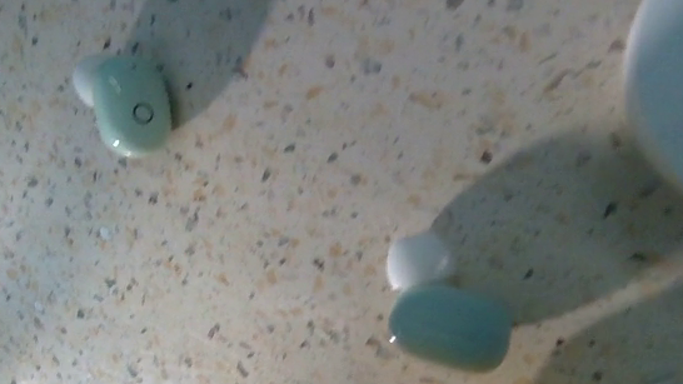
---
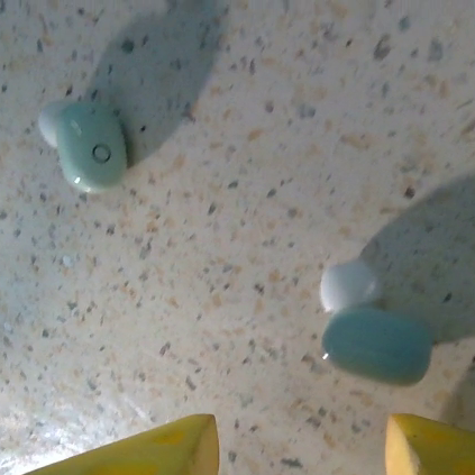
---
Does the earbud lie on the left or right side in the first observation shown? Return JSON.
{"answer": "left"}
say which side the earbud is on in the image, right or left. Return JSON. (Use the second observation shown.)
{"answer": "left"}
